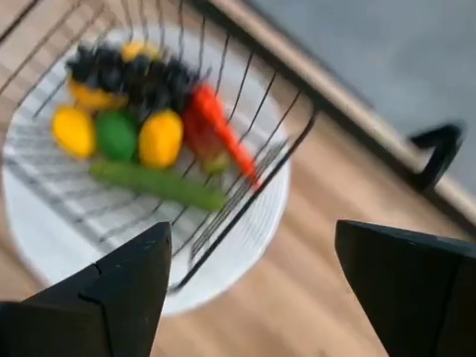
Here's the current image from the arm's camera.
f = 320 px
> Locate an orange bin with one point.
I don't see an orange bin.
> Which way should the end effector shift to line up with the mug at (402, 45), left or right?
This image doesn't seem to have a mug in it.
